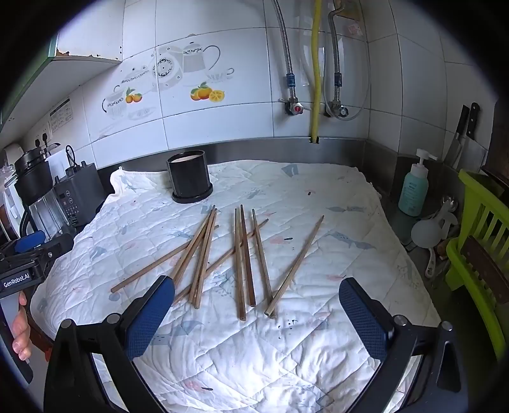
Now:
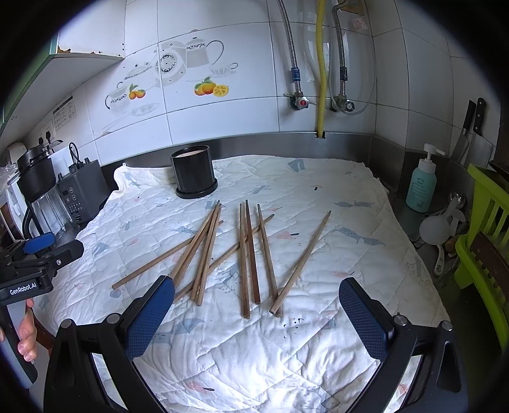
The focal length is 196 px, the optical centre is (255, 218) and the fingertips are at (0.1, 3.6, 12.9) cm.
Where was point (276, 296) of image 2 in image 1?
[271, 298]
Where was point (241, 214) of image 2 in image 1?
[237, 219]
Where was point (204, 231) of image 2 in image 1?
[200, 236]
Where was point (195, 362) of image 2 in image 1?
[194, 363]
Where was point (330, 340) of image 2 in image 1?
[323, 340]
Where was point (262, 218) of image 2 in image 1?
[257, 223]
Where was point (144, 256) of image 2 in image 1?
[142, 260]
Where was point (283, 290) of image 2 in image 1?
[278, 293]
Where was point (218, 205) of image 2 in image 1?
[213, 209]
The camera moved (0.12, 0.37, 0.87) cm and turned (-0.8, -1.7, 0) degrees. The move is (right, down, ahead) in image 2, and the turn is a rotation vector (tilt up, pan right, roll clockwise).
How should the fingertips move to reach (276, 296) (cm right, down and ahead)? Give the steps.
Same point in image 1: (271, 298)
Lens distortion: small
With the camera's turn undone = (271, 298) rotated by (0.8, 1.7, 0) degrees = (277, 295)
Parallax in x = 277 - 276 = 1 px, too small to triangulate
Depth ≈ 20.3 cm
Right of the camera ≈ 2.4 cm
Down from the camera ≈ 8.5 cm
From the fingertips = (right, down, depth) - fingertips = (2.4, 8.5, 20.3) - (0.1, 3.6, 12.9) = (2.3, 4.9, 7.4) cm
If I closed now, would that point be between the fingertips? no
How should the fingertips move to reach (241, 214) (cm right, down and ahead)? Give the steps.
Same point in image 1: (237, 219)
Lens distortion: small
With the camera's turn undone = (237, 219) rotated by (0.8, 1.7, 0) degrees = (243, 216)
Parallax in x = 243 - 241 = 2 px, too small to triangulate
Depth ≈ 33.0 cm
Right of the camera = (x - centre x) * depth / focal length = (241 - 255) * 33.0 / 196 = -2.4 cm
Down from the camera = (y - centre y) * depth / focal length = (214 - 218) * 33.0 / 196 = -0.7 cm
From the fingertips = (right, down, depth) - fingertips = (-2.4, -0.7, 33.0) - (0.1, 3.6, 12.9) = (-2.5, -4.3, 20.1) cm
If I closed now, would that point be between the fingertips? no
